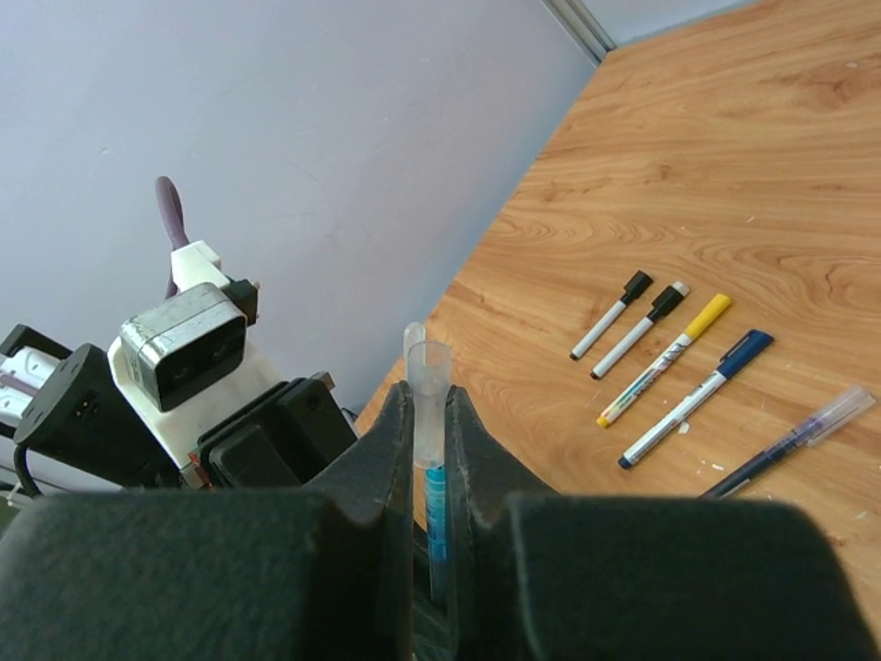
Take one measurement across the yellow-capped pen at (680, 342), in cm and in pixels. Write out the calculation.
Physical size ≈ 14.1 cm
Edges: (599, 424), (726, 296)
Size in pixels = √((726 − 599)² + (424 − 296)²) = 180 px
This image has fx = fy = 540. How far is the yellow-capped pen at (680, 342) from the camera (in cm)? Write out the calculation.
Distance from the camera = focal length × physical size ÷ size in pixels = 540 × 14.1 ÷ 180 = 42.3 cm
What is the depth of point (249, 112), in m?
0.717
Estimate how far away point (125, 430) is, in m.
0.261
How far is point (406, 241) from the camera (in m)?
0.839
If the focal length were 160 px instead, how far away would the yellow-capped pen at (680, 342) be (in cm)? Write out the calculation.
Distance from the camera = focal length × physical size ÷ size in pixels = 160 × 14.1 ÷ 180 = 12.5 cm
